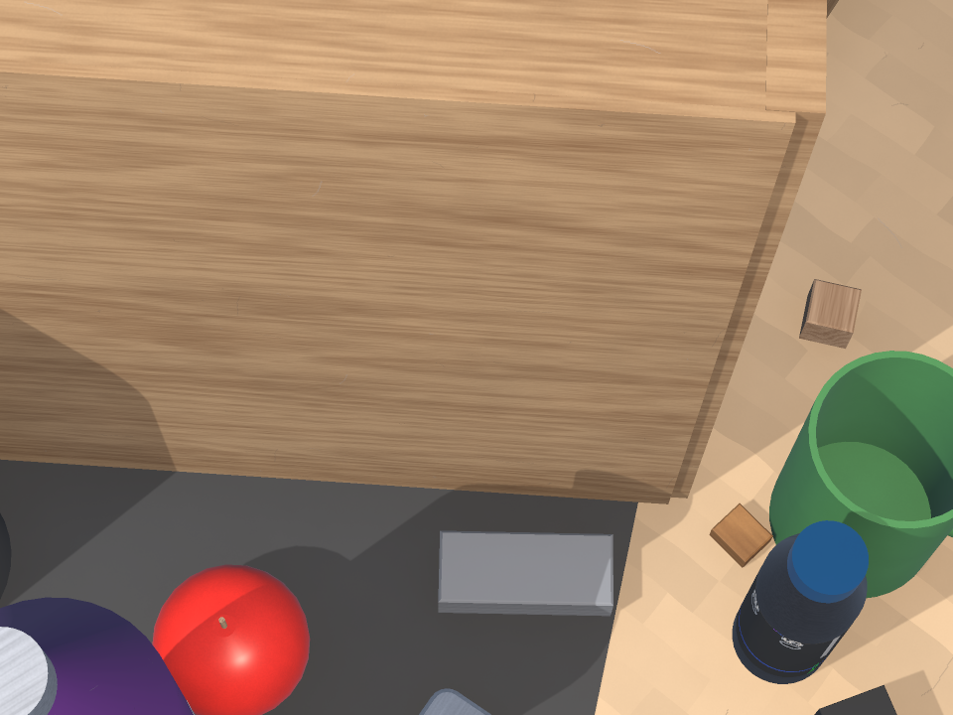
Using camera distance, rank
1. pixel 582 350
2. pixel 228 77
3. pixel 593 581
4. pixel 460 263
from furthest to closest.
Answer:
pixel 593 581 > pixel 582 350 > pixel 460 263 > pixel 228 77

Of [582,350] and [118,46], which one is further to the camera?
[582,350]

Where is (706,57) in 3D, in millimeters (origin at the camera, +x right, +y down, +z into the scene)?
(67, -88, 618)

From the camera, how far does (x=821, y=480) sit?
854 millimetres

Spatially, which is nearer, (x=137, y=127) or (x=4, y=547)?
(x=137, y=127)

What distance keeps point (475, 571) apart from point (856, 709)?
0.175 meters

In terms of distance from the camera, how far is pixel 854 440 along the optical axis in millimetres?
972

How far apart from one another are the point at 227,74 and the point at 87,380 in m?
0.277

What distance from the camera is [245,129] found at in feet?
2.092

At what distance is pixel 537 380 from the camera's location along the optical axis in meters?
0.826

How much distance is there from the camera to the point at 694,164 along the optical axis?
64.0 centimetres

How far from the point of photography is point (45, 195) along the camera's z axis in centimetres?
69.2

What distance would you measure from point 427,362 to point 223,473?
18.8 centimetres

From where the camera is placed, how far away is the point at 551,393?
2.751ft

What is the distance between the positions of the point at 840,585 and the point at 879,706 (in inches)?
4.35

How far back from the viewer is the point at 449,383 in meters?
0.836

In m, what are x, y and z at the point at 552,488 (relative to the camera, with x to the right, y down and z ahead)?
(0.034, 0.059, 0.955)
